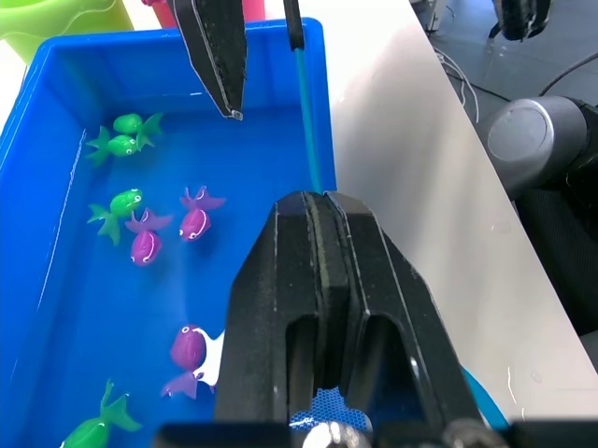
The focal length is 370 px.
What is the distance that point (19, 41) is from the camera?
0.297m

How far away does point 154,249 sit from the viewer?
0.232 m

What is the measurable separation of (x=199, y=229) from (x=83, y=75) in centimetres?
15.7

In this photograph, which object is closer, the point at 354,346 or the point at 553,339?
the point at 354,346

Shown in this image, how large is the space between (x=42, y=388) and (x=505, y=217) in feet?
1.051

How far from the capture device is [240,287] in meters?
0.061

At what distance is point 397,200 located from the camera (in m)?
0.288

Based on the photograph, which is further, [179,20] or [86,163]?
[86,163]

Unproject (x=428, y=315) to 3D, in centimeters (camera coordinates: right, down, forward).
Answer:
(2.1, 1.5, 5.9)

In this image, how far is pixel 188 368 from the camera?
0.638ft

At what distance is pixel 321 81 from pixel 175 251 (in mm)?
147

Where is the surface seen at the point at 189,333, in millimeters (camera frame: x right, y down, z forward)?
(-60, 62, 202)

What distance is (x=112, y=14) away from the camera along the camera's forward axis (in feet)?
0.922

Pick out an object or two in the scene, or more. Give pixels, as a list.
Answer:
- net (306,131)

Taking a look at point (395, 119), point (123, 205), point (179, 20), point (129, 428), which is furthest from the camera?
point (395, 119)

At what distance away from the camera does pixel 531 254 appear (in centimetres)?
25.4

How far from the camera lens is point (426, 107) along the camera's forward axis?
339 millimetres

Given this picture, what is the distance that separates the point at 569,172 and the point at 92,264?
451mm
